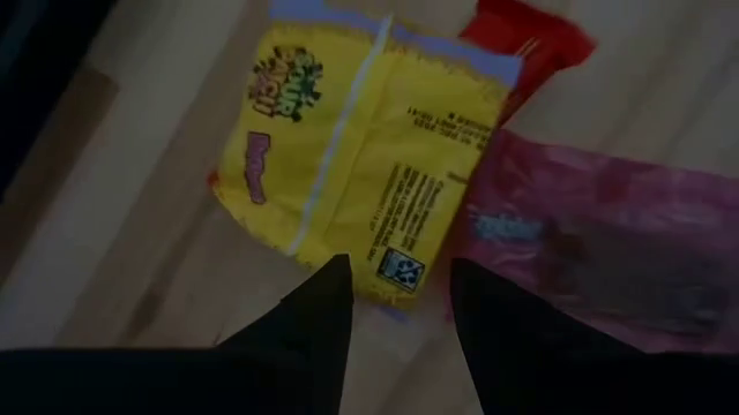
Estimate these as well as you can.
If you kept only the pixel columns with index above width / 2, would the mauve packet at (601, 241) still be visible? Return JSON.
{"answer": "yes"}
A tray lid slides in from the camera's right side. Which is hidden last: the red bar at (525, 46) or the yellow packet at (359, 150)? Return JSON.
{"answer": "the yellow packet"}
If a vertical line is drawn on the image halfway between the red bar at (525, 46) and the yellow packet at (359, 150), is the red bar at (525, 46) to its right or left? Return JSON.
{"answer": "right"}
